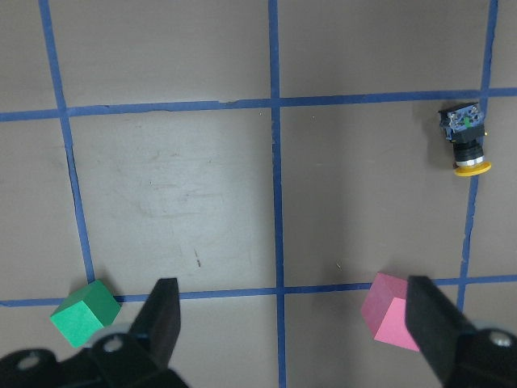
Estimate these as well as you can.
Query: Measuring how far the pink cube at pixel (383, 310) is from the green cube at pixel (90, 309), with the tape's end hooked on the pink cube at pixel (383, 310), which way does the tape run across the photo: right or left?
Options: left | right
Result: left
Query: If a zoomed-in crop is centered on the pink cube at pixel (383, 310) and I want it on the green cube at pixel (90, 309) instead, which way do I slide the crop, left or right?
Options: left | right
Result: left
